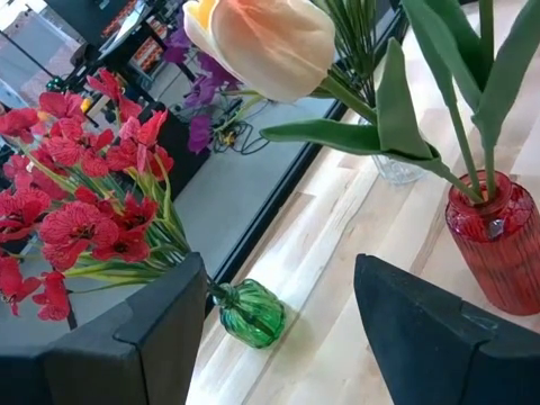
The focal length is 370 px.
### If a robot sorting these two by position mixed up its rule and ordered them right-to-left instead of left-to-right, which comes first, the tulip leaf at pixel (398,133) or the red vase at pixel (496,228)?
the red vase

### To make the green vase at pixel (251,307)'s bounding box enclose the red vase at pixel (496,228) as well, do you extend it on the left or right side?
right

### Rotate the picture so its right edge becomes the top. Is the green vase at pixel (251,307) now below or above the tulip leaf at pixel (398,133)?
below

